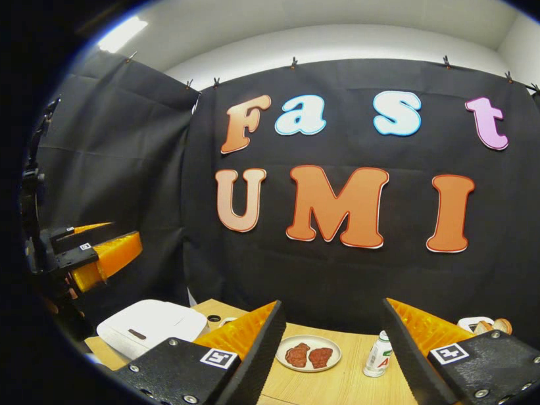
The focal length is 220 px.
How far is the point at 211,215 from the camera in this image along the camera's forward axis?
0.995 metres

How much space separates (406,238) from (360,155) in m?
0.369

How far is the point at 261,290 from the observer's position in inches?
33.28

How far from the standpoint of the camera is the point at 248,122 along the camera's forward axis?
3.018 ft

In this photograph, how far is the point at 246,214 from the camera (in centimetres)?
88.7

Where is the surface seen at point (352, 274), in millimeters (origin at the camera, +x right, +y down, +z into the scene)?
(281, 292, 664)

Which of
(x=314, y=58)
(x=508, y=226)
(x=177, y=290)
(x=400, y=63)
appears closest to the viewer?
(x=508, y=226)

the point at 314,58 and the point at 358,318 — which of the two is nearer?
the point at 358,318

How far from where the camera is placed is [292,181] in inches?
31.41

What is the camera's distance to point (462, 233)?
0.480 m

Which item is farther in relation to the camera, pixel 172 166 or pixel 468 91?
pixel 172 166

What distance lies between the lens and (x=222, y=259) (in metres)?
0.953

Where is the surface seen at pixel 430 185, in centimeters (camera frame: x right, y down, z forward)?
(52.4, -7.0, 55.1)

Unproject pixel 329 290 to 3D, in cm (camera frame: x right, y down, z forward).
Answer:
(20.4, 37.3, 70.3)

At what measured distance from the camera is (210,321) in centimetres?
69.5

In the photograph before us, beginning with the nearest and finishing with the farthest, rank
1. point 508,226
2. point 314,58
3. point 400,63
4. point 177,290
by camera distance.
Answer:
1. point 508,226
2. point 400,63
3. point 314,58
4. point 177,290

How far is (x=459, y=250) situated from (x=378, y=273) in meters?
0.311

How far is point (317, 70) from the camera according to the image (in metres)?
0.786

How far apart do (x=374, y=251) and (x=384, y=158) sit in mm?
374

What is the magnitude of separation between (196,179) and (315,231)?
681mm

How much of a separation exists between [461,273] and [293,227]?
2.177 feet

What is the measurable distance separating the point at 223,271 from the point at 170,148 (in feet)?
2.538

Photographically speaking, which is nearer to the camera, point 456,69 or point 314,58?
point 456,69
